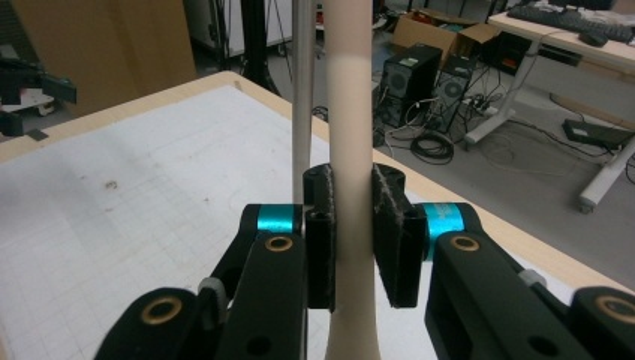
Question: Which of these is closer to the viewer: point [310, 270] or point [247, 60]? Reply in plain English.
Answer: Should be point [310, 270].

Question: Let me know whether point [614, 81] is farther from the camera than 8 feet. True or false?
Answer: False

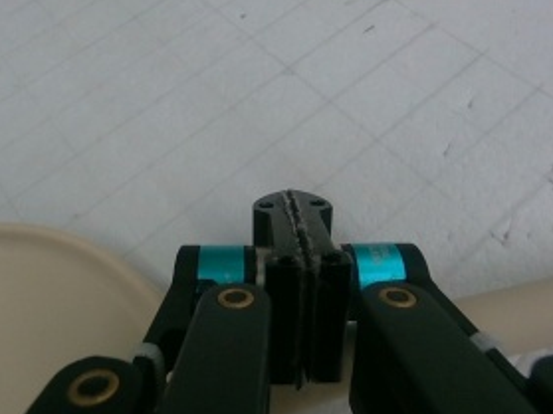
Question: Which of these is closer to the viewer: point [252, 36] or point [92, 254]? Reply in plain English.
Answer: Should be point [92, 254].

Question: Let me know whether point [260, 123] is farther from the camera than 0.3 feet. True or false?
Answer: True

